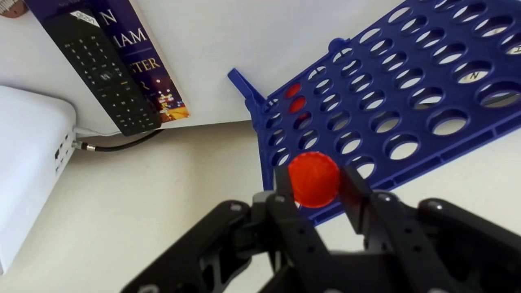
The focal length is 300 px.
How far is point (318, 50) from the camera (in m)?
0.408
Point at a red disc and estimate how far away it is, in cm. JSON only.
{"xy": [312, 181], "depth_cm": 16.2}
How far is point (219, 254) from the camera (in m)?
0.100
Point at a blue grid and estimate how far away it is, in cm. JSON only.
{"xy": [399, 101], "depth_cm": 25.0}
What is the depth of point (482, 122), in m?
0.197
